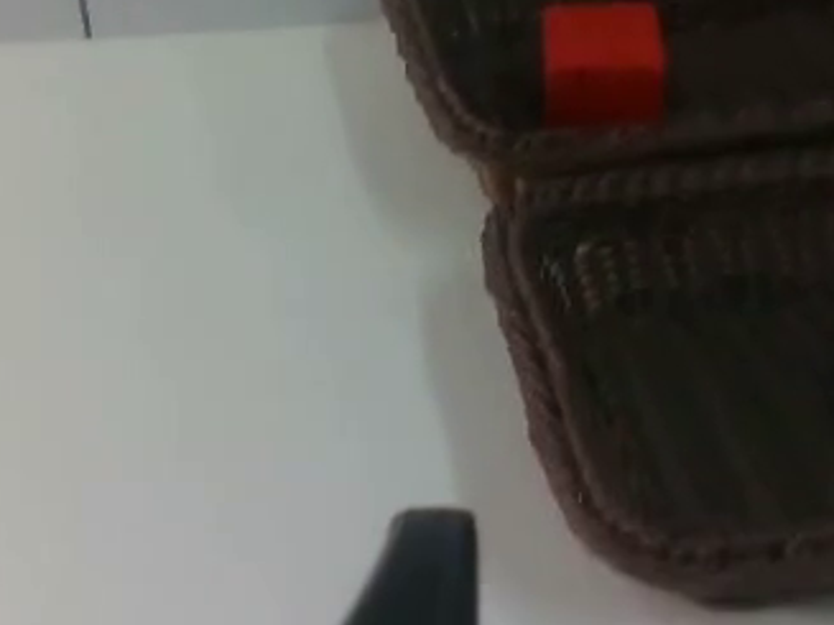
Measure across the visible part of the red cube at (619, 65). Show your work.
Real size ≈ 5.1 cm
Opposite edges: (544, 65), (664, 65)
Size in pixels = 664 - 544 = 120 px
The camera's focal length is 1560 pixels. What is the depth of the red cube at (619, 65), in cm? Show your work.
Depth = focal length * real size / size in pixels = 1560 * 5.1 / 120 = 66.3 cm
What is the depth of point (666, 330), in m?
0.61
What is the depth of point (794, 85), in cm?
74.1
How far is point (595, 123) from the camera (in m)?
0.67
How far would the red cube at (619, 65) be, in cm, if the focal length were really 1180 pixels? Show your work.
Depth = focal length * real size / size in pixels = 1180 * 5.1 / 120 = 50.1 cm
